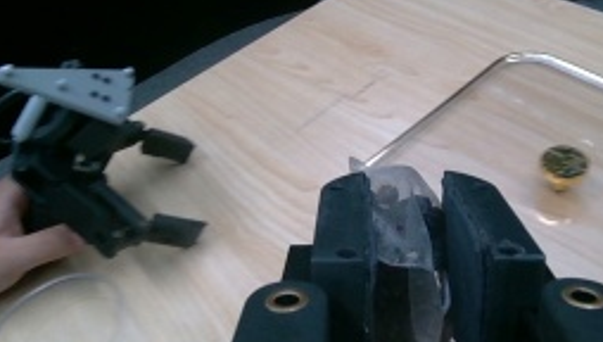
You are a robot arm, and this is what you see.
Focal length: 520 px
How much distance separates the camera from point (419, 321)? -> Roughly 8.6 centimetres from the viewpoint.
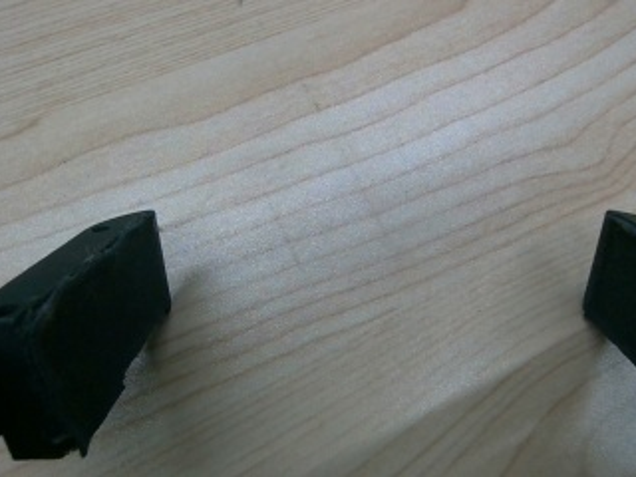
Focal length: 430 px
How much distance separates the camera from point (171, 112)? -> Roughly 12.0 centimetres from the viewpoint.
